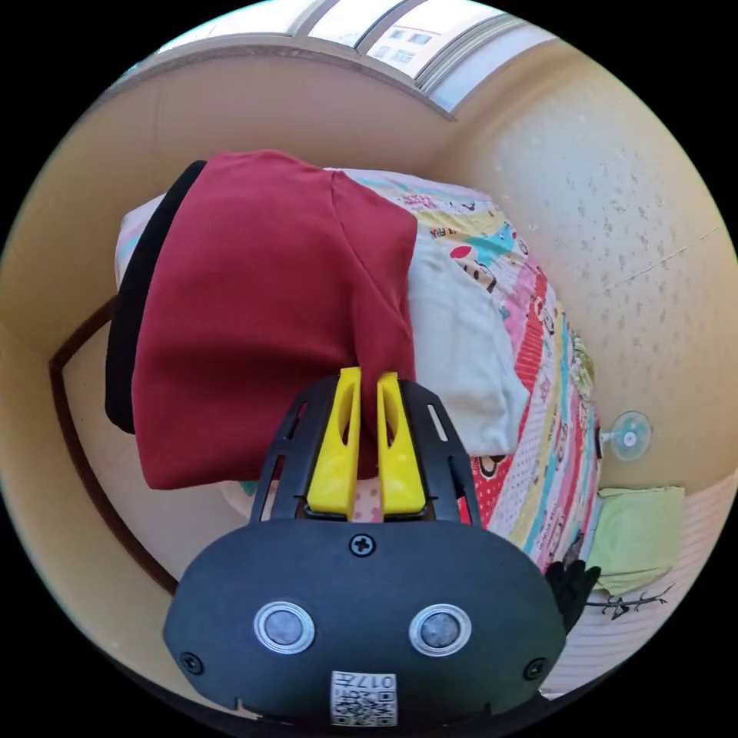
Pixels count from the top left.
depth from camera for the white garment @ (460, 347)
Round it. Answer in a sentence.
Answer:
I'd say 11 inches.
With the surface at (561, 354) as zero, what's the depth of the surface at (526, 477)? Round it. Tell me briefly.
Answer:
Approximately -15 inches.
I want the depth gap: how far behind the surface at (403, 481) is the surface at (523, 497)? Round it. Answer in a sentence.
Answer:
My estimate is 12 inches.
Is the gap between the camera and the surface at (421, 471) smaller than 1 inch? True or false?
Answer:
False
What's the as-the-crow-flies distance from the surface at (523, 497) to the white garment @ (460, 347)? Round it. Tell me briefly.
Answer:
Around 16 inches.
